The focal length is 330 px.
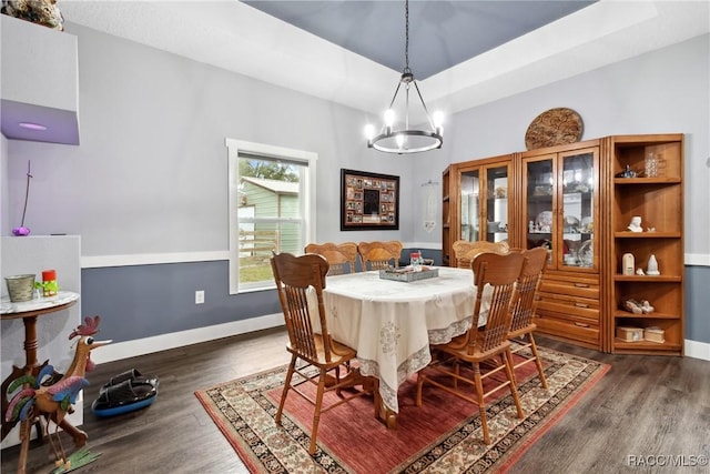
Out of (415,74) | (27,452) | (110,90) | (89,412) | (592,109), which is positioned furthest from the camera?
(415,74)

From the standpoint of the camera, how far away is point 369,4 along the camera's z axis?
2.85m

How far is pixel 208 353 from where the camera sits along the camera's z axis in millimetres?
2932

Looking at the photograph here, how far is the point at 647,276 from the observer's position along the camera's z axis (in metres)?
2.90

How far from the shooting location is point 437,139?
2492mm

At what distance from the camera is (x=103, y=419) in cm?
193

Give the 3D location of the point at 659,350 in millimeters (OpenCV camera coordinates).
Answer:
(2670, 992, 2877)

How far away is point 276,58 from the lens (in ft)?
10.3

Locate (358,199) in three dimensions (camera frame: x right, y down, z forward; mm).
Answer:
(53, -512, 4457)

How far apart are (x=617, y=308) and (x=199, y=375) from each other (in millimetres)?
3758

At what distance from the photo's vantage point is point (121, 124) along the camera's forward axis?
280 cm

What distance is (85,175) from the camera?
2.65 m

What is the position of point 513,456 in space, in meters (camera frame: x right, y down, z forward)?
(0.77, 1.07, 1.60)

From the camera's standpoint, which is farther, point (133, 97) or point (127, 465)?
point (133, 97)

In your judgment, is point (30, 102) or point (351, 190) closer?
point (30, 102)

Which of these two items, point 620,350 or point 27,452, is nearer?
point 27,452

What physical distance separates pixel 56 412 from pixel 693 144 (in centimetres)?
481

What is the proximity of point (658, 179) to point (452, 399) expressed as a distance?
105 inches

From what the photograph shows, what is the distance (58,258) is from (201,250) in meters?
1.38

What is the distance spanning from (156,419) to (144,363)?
0.97m

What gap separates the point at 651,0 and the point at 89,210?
185 inches

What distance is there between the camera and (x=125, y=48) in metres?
2.81

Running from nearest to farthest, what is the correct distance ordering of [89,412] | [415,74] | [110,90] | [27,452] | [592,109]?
[27,452] < [89,412] < [110,90] < [592,109] < [415,74]
